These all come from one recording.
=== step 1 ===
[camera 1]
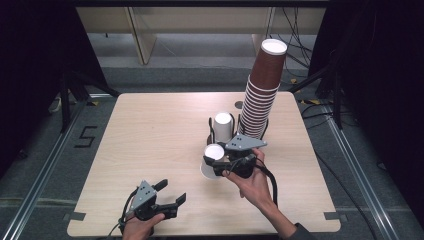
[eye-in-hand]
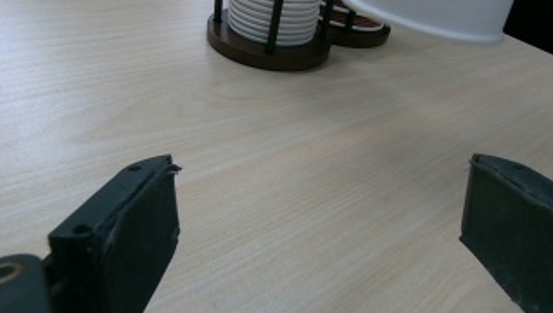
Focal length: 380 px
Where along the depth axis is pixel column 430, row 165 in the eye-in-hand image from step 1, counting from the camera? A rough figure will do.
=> 0.22 metres
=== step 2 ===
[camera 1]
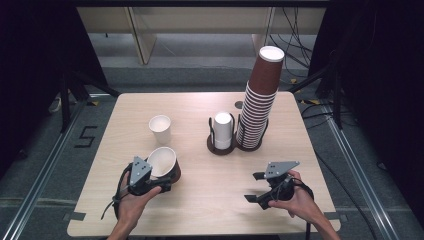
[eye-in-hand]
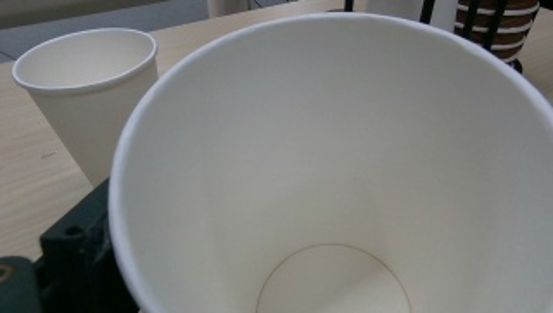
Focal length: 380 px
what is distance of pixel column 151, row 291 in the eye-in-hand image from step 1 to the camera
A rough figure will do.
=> 0.08 metres
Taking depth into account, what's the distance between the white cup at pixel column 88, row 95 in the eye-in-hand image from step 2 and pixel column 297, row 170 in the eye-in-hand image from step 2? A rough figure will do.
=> 0.12 metres
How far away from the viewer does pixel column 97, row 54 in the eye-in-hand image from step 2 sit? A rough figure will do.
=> 0.24 metres
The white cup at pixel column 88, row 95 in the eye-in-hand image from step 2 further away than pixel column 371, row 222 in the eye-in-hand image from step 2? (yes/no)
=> Yes
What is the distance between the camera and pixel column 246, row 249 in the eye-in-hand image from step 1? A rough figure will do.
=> 0.16 metres
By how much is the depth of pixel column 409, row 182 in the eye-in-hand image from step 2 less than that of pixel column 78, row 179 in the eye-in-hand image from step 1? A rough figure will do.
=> 0.06 metres
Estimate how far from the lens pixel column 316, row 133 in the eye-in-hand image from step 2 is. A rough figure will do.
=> 0.12 metres
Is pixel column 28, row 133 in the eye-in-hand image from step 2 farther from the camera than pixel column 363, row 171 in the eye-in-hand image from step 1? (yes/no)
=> Yes
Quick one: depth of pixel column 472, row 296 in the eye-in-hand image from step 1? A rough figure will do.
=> 0.15 metres
